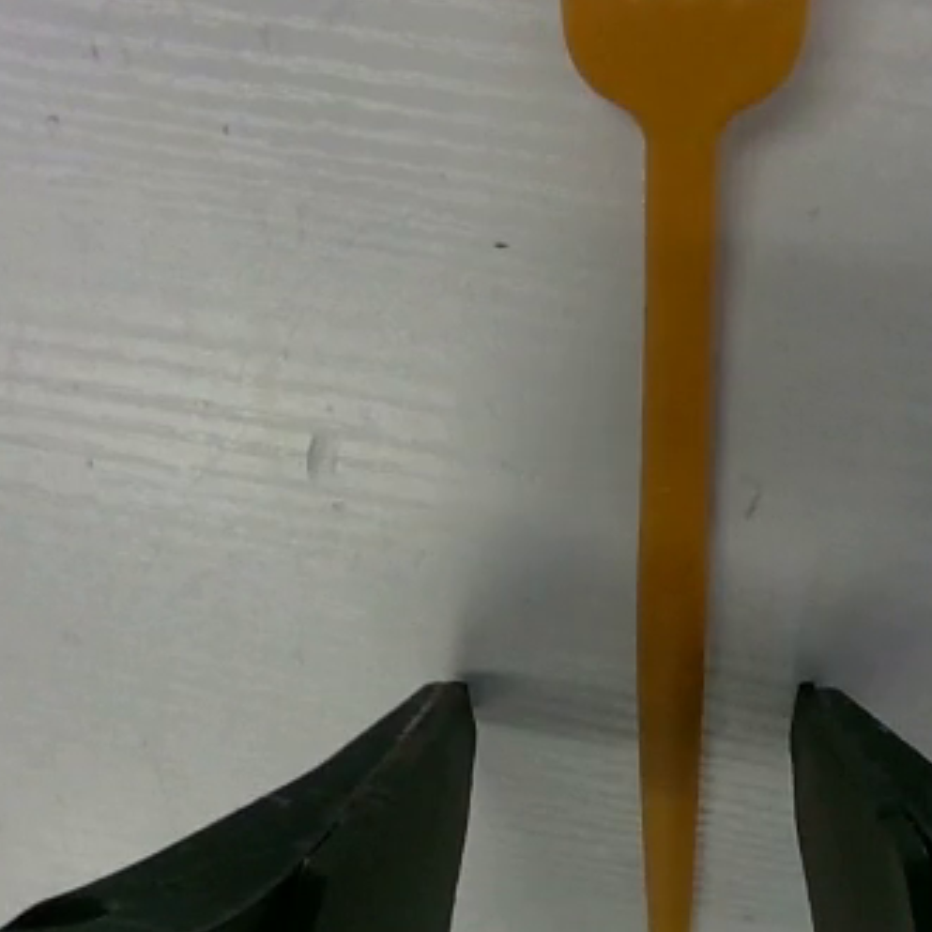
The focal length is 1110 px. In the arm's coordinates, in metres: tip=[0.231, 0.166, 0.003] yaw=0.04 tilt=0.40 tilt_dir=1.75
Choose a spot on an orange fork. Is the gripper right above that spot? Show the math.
Orange fork: pixel (679, 308)
Going straight down, the gripper lands at: (627, 711)
Error right in the picture: about 0.006 m
Error up in the picture: about 0.055 m
Picture right, in the arm's axes = (cos(yaw), sin(yaw)) = (cos(0.04), sin(0.04)) = (0.999, 0.040)
Picture up, in the arm's axes = (-sin(yaw), cos(yaw)) = (-0.040, 0.999)
Move = error right * picture right + error up * picture up = 0.006 * (0.999, 0.040) + 0.055 * (-0.040, 0.999) = (0.004, 0.055) m
Target = tip + move = (0.231, 0.166) + (0.004, 0.055) = (0.235, 0.221) m
Length of the move = sqrt(0.004^2 + 0.055^2) = 0.055 m
Lined up (within 0.02 m)? 0.055 >= 0.02, so no
